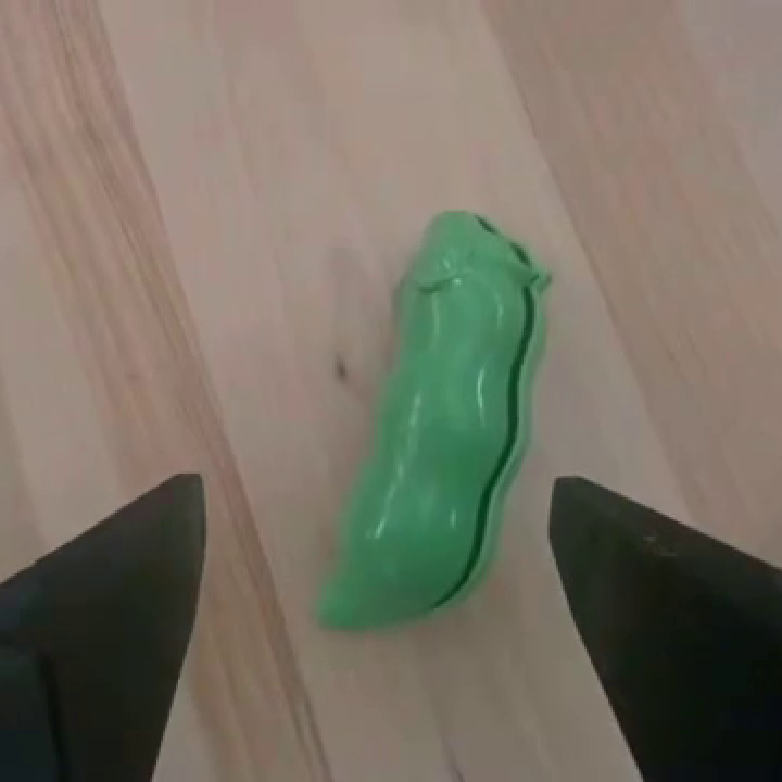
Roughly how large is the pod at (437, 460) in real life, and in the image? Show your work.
Physical size ≈ 8.4 cm
Edges: (396, 623), (498, 228)
Size in pixels = √((498 - 396)² + (623 - 228)²) = 408 px
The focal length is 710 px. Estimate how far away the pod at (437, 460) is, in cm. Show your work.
Distance = focal length × physical size / size in pixels = 710 × 8.4 / 408 = 14.6 cm
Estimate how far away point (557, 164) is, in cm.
17.3
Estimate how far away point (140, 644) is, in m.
0.073
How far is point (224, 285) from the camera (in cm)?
16.7
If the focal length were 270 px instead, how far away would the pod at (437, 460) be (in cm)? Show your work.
Distance = focal length × physical size / size in pixels = 270 × 8.4 / 408 = 5.6 cm
